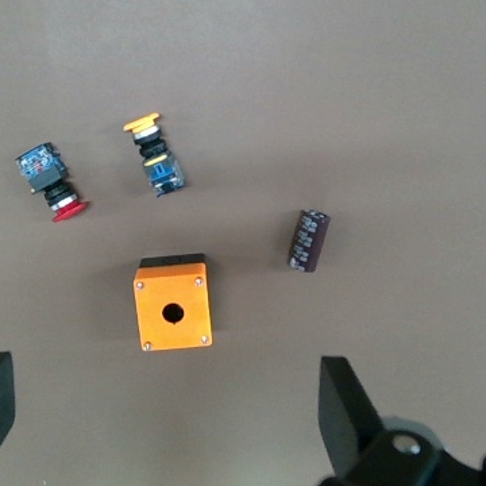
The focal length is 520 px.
The orange box seen at (170, 284), relative to the gripper: left side or right side? Use a full sentence.
Measured against the claw, the orange box seen at (170, 284) lies left.

After going 20 cm forward, am I still short of the orange box seen at (170, 284)? Yes or no?
yes

